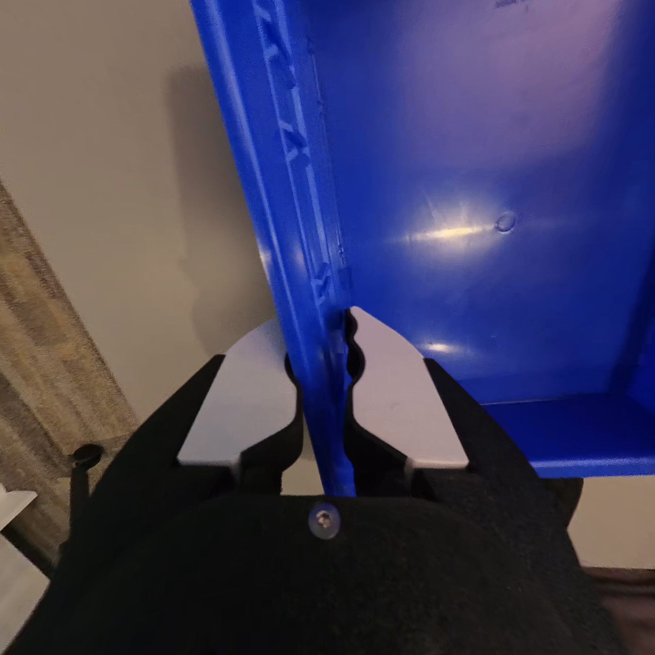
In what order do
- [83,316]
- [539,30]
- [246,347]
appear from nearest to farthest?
1. [246,347]
2. [539,30]
3. [83,316]

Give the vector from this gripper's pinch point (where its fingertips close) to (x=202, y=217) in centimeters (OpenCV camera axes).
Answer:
(-7.4, -5.9, 2.1)

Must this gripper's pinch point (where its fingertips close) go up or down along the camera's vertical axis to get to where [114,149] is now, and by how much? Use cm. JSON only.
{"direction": "up", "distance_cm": 9.1}

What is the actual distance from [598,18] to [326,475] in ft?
0.743

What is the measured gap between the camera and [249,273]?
179 millimetres

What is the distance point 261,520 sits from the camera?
4.9 centimetres

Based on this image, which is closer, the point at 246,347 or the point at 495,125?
the point at 246,347

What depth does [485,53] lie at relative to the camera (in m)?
0.124

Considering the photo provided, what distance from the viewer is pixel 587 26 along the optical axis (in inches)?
4.68

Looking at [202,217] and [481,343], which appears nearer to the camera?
[202,217]

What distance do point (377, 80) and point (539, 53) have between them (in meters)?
0.072

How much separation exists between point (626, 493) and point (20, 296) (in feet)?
5.439

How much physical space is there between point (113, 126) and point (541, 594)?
0.235 meters

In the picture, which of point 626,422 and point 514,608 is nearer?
point 514,608

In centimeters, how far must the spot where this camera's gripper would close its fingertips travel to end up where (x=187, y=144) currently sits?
11.9

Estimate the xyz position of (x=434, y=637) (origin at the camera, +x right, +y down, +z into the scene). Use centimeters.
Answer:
(1.5, 4.3, 3.8)

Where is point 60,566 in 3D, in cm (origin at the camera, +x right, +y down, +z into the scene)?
(-4.5, 4.0, 4.6)

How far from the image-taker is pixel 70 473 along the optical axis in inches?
59.66

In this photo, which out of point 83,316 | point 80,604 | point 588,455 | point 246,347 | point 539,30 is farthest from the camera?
point 83,316

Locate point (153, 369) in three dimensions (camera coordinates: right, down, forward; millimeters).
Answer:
(-139, 34, 220)

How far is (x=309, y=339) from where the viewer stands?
0.313 ft

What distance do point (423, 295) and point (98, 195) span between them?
0.678 ft

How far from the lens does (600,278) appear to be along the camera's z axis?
0.163 meters

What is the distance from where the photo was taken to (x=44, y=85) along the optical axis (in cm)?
14.2

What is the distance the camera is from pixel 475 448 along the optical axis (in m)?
0.067

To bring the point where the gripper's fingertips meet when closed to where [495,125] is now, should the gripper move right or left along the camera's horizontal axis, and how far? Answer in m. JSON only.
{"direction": "right", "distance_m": 0.084}

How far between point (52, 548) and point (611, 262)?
3.120m
